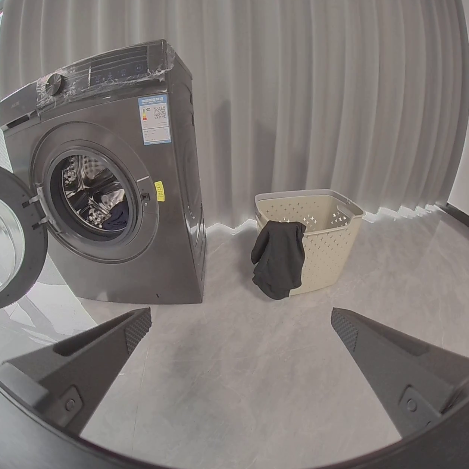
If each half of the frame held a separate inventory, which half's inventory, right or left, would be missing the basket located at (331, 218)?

left

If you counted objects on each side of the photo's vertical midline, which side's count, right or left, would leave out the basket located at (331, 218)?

left

